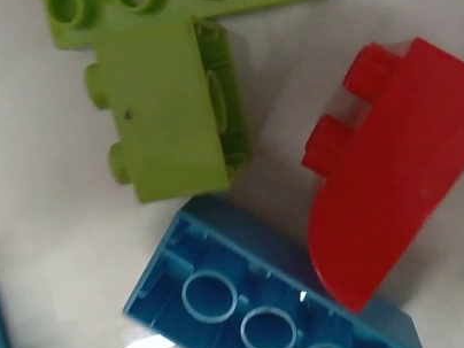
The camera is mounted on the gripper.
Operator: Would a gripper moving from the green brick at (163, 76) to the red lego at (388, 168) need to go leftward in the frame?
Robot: no
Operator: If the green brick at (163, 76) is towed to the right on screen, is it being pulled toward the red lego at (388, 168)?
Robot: yes
